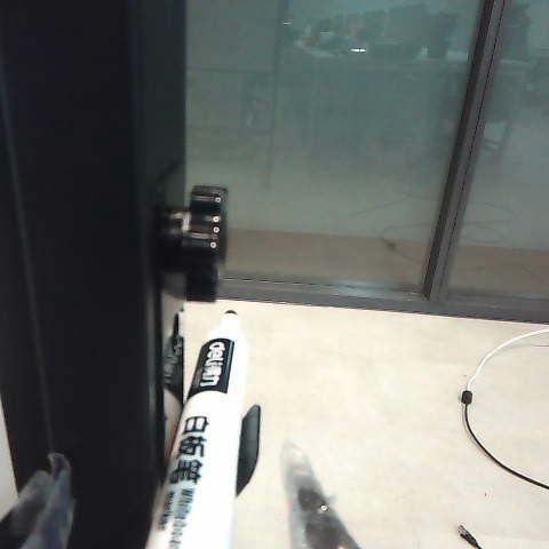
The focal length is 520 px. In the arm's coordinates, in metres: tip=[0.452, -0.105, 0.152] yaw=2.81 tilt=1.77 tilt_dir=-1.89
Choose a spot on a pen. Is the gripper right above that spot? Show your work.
Pen: pixel (206, 435)
Spot straight below the gripper: (177, 485)
Gap right in the picture ≈ 0.004 m
Gap up in the picture ≈ 0.015 m
Picture right, in the arm's axes = (cos(yaw), sin(yaw)) = (cos(2.81), sin(2.81)) = (-0.946, 0.326)
Picture up, in the arm's axes = (-sin(yaw), cos(yaw)) = (-0.326, -0.946)
Move = gap right × picture right + gap up × picture up = 0.004 × (-0.946, 0.326) + 0.015 × (-0.326, -0.946) = (-0.009, -0.013) m
Target = tip + move = (0.452, -0.105) + (-0.009, -0.013) = (0.443, -0.118) m
Distance to move = √((-0.009)² + (-0.013)²) = 0.016 m
Lined up (within 0.02 m)? 0.016 < 0.02, so yes
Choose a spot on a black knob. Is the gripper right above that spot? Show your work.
Black knob: pixel (190, 235)
Spot straight below the gripper: (177, 485)
Gap right in the picture ≈ 0.001 m
Gap up in the picture ≈ 0.007 m
Picture right, in the arm's axes = (cos(yaw), sin(yaw)) = (cos(2.81), sin(2.81)) = (-0.946, 0.326)
Picture up, in the arm's axes = (-sin(yaw), cos(yaw)) = (-0.326, -0.946)
Move = gap right × picture right + gap up × picture up = 0.001 × (-0.946, 0.326) + 0.007 × (-0.326, -0.946) = (-0.003, -0.006) m
Target = tip + move = (0.452, -0.105) + (-0.003, -0.006) = (0.449, -0.111) m
Distance to move = √((-0.003)² + (-0.006)²) = 0.007 m
Lined up (within 0.02 m)? 0.007 < 0.02, so yes
